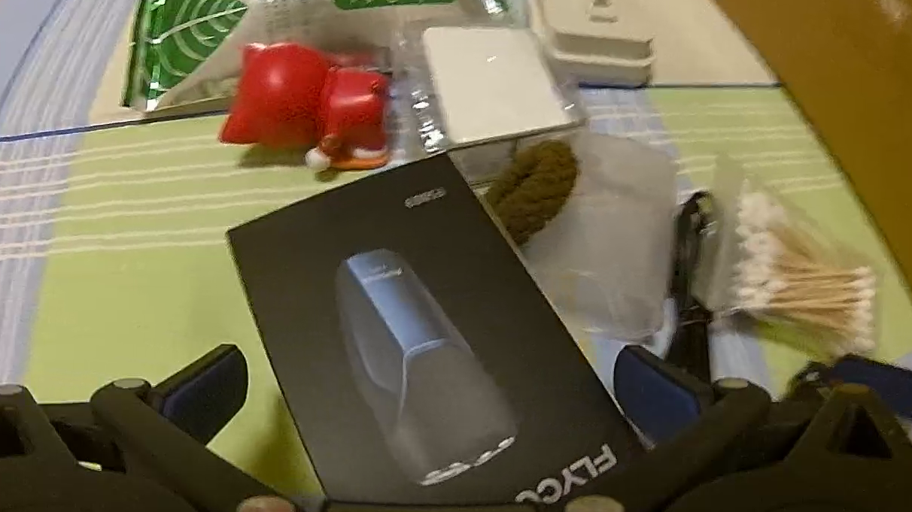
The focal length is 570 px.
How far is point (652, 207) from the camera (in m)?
0.202
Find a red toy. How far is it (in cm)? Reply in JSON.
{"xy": [297, 98], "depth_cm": 21.6}
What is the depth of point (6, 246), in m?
0.204
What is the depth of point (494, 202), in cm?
19.7
